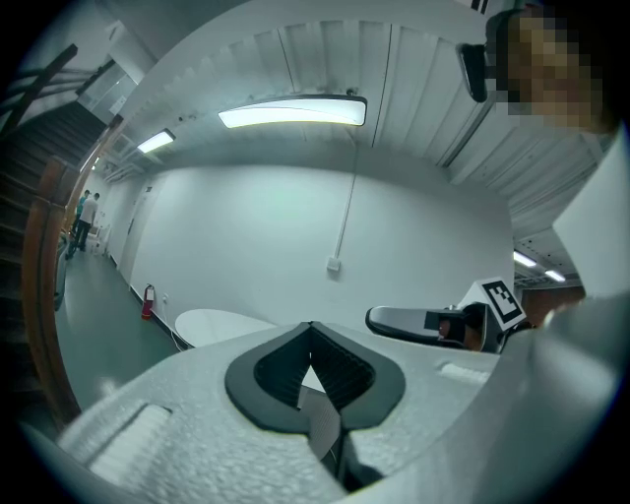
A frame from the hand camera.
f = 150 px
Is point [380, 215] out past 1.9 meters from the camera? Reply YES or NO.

NO

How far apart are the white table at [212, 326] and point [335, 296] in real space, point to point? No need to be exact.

about 0.9 meters

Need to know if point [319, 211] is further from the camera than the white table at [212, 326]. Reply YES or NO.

YES

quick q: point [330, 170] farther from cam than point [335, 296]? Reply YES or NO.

YES

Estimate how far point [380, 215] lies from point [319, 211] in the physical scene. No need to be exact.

about 0.5 meters

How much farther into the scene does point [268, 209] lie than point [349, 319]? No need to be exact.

about 0.3 meters

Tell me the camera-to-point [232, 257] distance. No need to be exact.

about 1.3 meters

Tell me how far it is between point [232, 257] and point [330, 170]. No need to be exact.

about 1.3 meters

